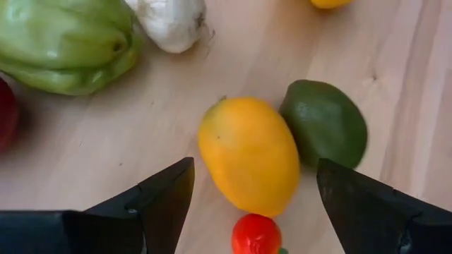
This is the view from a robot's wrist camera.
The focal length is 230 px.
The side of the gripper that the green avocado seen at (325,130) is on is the right.
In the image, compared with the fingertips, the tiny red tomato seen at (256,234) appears lower.
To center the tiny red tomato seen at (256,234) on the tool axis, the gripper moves 0.7 cm to the right and 5.3 cm down.
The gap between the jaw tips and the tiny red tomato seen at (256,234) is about 5.5 cm.
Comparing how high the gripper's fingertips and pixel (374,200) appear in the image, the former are higher.
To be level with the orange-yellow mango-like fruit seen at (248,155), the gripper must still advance 1.1 cm.
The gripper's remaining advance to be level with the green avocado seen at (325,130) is 3.4 cm.
